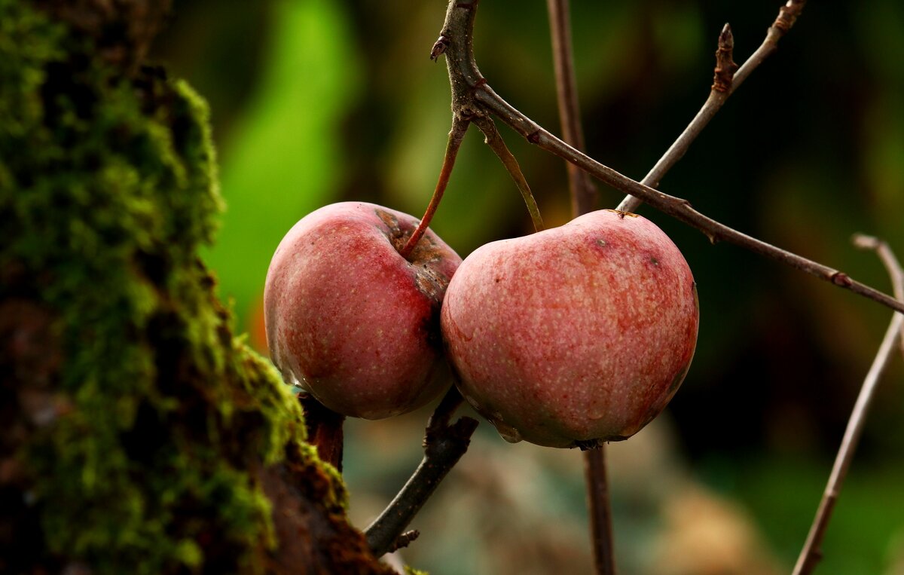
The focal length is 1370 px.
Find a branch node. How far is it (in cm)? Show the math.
Pixel: (724, 62)
Edge pixels: (722, 91), (727, 23)
Size in the image = √((727 − 722)² + (91 − 23)²) = 68 px
Physical size ≈ 2.0 cm
Distance = focal length × physical size ÷ size in the image = 1370 × 2.0 ÷ 68 = 40.3 cm
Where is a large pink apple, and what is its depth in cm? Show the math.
Pixel: (573, 329)
Edge pixels: (456, 369), (694, 288)
Size in the image = √((694 − 456)² + (369 − 288)²) = 251 px
Physical size ≈ 6.4 cm
Distance = focal length × physical size ÷ size in the image = 1370 × 6.4 ÷ 251 = 34.9 cm
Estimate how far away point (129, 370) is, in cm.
27.2
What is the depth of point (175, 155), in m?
0.286
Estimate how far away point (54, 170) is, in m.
0.271
